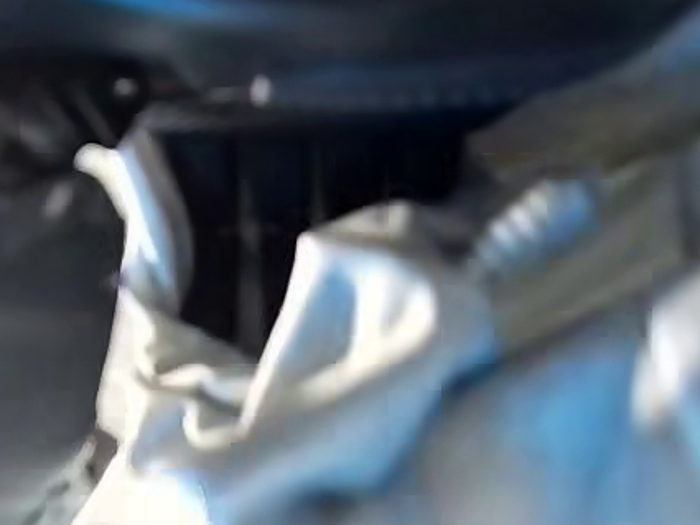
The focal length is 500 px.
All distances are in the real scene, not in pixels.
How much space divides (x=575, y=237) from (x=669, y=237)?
0.037 ft

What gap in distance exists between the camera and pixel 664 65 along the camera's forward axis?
62 millimetres

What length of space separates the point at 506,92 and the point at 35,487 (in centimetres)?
8.0

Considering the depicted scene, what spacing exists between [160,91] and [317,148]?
0.020 metres

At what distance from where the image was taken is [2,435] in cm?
6.4

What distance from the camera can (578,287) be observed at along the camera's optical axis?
58 mm

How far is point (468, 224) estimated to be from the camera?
61 mm

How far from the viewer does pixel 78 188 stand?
0.065 metres

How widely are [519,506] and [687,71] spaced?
5.4 cm

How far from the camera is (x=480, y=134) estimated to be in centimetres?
6.8

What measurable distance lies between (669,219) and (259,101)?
0.168 ft

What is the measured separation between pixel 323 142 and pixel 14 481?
0.061 meters

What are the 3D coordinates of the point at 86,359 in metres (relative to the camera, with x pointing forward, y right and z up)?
(0.070, -0.037, -0.014)

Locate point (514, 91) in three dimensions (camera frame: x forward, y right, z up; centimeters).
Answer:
(5.9, 1.9, 2.0)

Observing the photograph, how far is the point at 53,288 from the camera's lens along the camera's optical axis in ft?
0.217

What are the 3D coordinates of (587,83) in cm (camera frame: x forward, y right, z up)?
(6.4, 3.0, 2.3)

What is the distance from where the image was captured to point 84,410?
7.0 cm

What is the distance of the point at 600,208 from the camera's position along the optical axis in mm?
61
